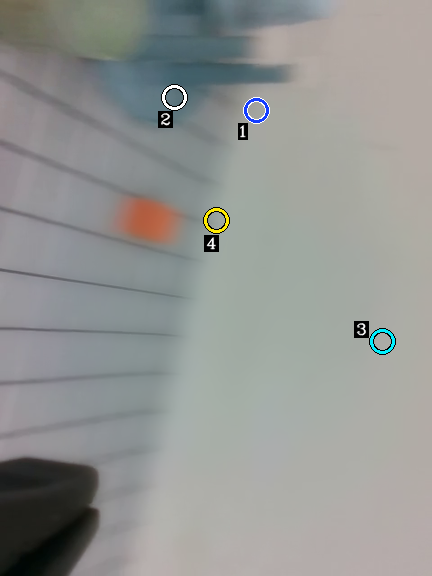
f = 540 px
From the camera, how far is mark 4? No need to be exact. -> About 681mm.
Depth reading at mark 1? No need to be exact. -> 663mm or so.
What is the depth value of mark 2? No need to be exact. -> It's roughly 563mm from the lens.
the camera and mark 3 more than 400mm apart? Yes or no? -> Yes
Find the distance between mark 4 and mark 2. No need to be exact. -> Roughly 170mm.
